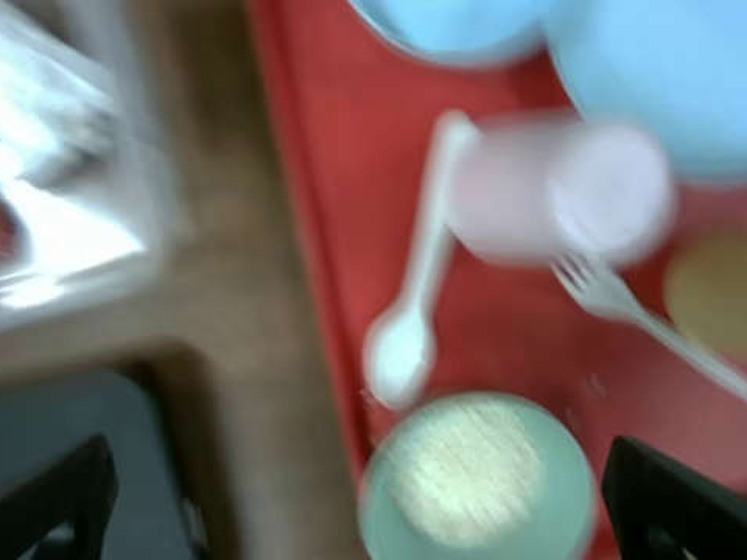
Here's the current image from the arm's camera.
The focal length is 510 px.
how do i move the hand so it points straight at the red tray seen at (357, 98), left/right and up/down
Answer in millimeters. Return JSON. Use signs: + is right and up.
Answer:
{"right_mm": -3, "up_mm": 41}
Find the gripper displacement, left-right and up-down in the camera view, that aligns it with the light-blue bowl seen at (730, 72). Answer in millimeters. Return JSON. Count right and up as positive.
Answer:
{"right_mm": 206, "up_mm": 54}
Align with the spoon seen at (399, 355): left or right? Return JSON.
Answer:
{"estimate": "right"}
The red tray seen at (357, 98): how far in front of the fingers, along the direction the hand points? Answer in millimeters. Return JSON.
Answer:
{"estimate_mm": 217}
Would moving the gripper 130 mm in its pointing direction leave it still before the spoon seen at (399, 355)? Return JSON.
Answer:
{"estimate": true}
